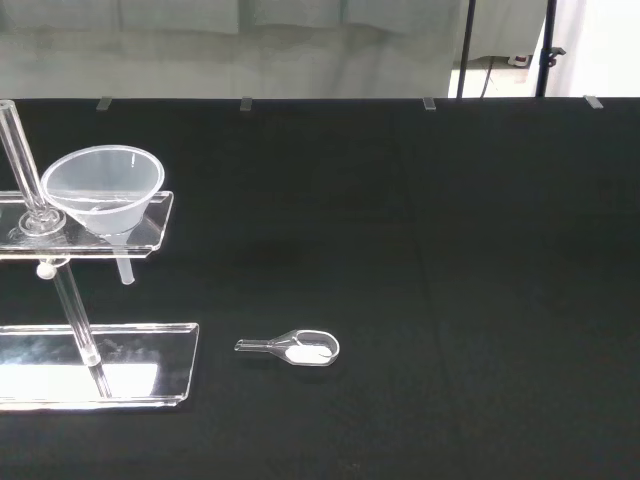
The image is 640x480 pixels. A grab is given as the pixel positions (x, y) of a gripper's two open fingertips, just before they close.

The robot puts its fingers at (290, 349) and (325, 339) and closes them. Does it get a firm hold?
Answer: No

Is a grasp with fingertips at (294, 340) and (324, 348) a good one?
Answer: No

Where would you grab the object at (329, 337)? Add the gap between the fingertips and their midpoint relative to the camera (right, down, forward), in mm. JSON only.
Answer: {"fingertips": [[301, 365], [315, 324]], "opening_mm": 56, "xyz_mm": [-15, 107, 627]}

